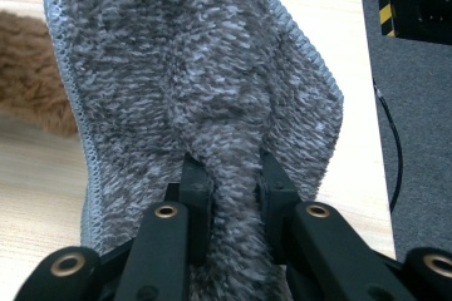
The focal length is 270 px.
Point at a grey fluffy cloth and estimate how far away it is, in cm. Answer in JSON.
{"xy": [201, 88], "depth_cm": 8.2}
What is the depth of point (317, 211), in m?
0.072
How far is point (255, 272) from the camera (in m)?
0.077
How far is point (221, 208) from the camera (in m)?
0.083
